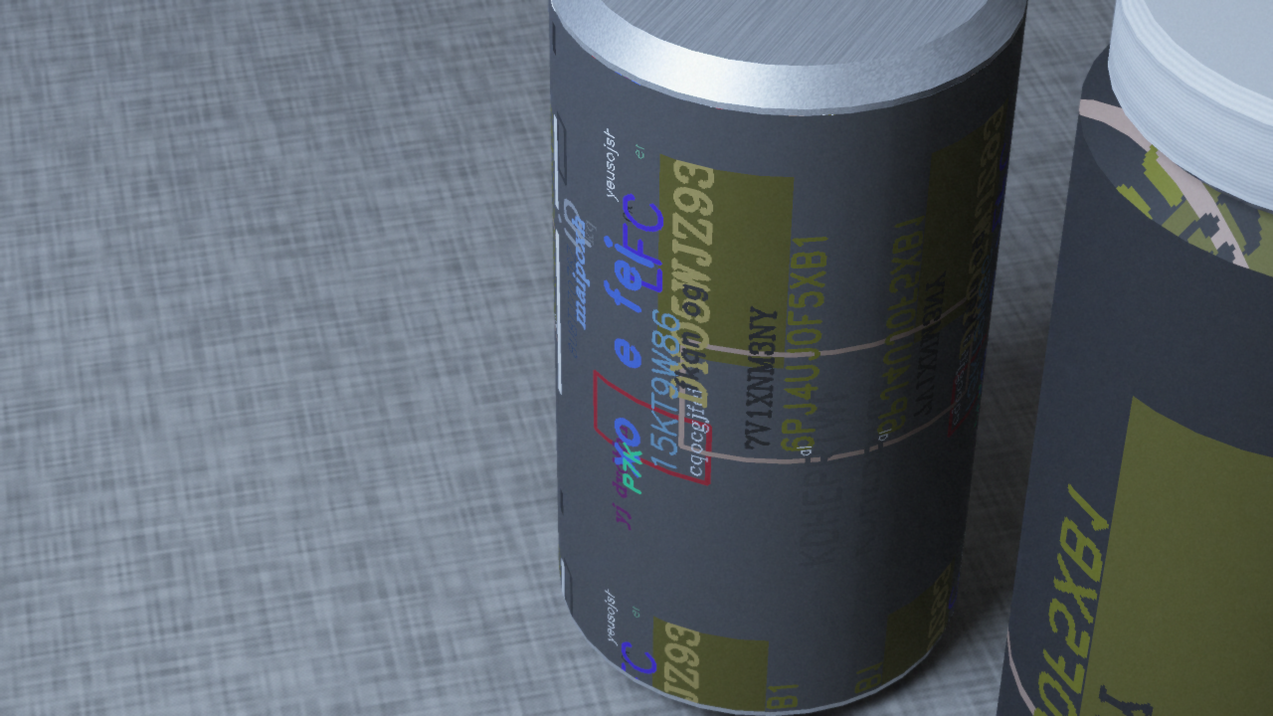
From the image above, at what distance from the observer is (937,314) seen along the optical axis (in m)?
0.367

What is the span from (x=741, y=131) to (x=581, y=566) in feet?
0.322

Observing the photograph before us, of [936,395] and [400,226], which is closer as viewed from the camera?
[936,395]

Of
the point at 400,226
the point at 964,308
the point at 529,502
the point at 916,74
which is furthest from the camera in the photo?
the point at 400,226

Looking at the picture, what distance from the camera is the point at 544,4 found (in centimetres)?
57.6

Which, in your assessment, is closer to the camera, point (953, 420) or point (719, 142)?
point (719, 142)

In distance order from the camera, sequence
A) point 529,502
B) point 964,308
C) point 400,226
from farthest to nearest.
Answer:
point 400,226, point 529,502, point 964,308

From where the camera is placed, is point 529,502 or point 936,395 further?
point 529,502

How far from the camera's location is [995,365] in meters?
0.481

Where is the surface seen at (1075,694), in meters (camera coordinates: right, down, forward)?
(0.061, 0.047, 0.363)

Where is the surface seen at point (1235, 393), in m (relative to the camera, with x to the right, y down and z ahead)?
(0.072, 0.004, 0.314)

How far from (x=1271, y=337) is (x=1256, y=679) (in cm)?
5.6

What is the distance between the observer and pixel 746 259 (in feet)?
1.153

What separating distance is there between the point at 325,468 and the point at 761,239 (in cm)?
13.5

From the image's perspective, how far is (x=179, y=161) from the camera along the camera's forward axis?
0.529m

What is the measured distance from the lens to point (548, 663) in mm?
422

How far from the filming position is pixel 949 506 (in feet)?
1.311

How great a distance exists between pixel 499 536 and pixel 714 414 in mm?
85

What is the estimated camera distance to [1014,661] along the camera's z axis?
0.381m

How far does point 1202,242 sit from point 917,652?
12.6 cm

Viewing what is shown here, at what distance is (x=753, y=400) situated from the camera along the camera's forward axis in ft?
1.204

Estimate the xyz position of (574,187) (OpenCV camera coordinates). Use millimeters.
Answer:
(-9, -24, 366)

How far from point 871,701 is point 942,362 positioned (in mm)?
68
